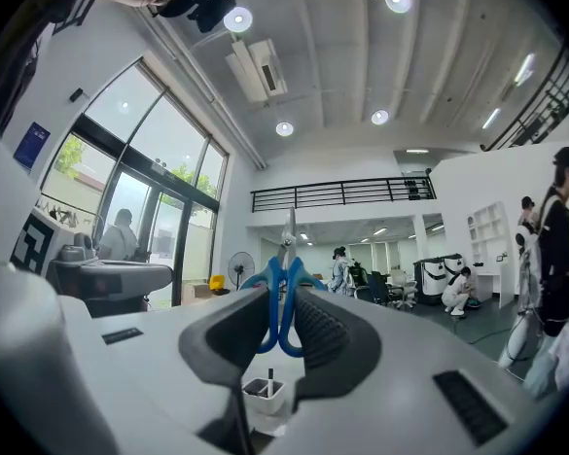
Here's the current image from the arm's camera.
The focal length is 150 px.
lens-to-spot at (201, 268) distance: 3.06 m
shallower of the spot at (153, 202) and the spot at (274, 208): The spot at (153, 202)
range offset the spot at (411, 250) behind the spot at (394, 208): 3.13 m
